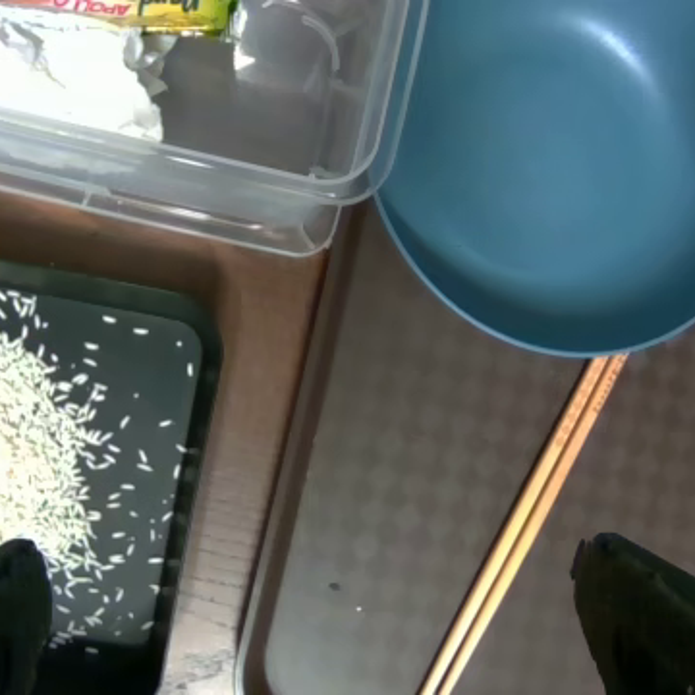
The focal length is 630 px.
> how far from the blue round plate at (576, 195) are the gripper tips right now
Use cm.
About 30.3 cm straight-line.
